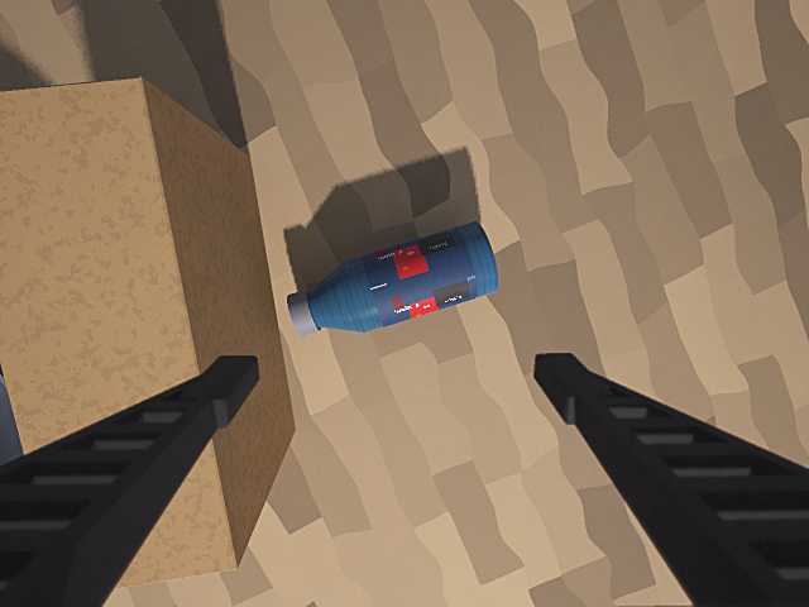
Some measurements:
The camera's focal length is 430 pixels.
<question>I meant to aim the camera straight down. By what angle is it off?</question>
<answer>About 9 deg.</answer>
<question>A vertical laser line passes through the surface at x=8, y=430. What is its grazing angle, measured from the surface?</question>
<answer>About 90 deg.</answer>
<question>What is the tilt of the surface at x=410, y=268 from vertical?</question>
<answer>About 69 deg.</answer>
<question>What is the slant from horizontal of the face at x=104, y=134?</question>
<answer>About 0 deg.</answer>
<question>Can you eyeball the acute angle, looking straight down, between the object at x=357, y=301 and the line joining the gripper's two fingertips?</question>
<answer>About 17 deg.</answer>
